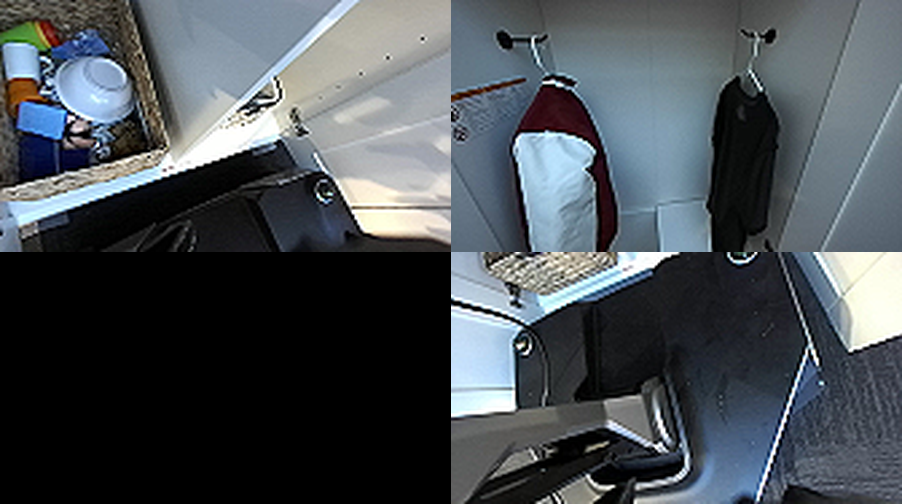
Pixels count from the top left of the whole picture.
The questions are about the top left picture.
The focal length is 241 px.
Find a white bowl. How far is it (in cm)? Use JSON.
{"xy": [95, 87], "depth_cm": 53.4}
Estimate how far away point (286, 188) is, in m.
0.578
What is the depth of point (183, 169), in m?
0.706
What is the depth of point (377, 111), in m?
0.545
